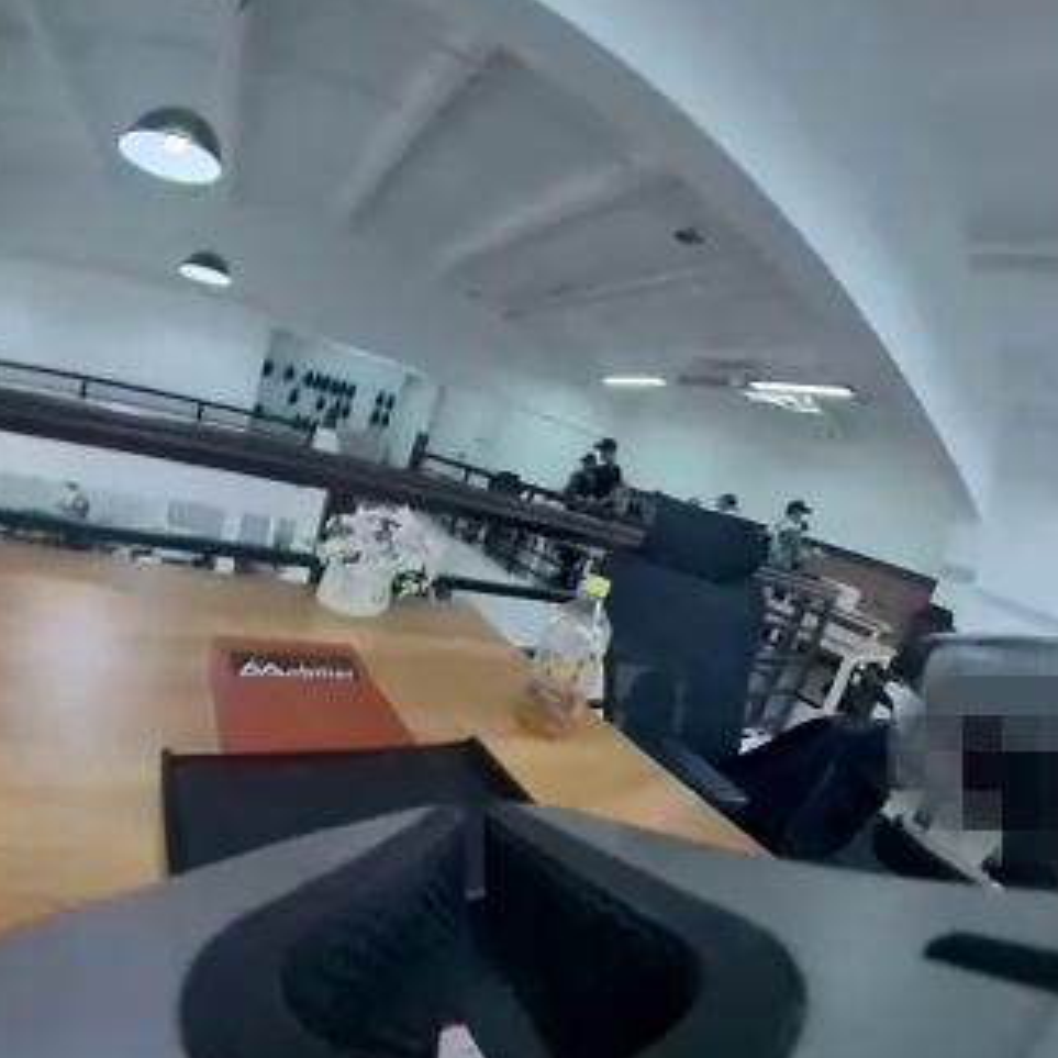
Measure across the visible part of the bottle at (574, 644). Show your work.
True span ≈ 20.2 cm
Edges: (545, 733), (596, 579)
Apparent span = √((596 - 545)² + (733 - 579)²) = 162 px
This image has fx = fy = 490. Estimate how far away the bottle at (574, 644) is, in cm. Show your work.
Depth = focal length × true span / apparent span = 490 × 20.2 / 162 = 61.1 cm
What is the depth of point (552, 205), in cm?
378.6
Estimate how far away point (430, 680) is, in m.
0.670
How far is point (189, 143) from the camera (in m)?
1.732
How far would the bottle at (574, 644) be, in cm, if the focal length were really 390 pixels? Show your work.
Depth = focal length × true span / apparent span = 390 × 20.2 / 162 = 48.6 cm
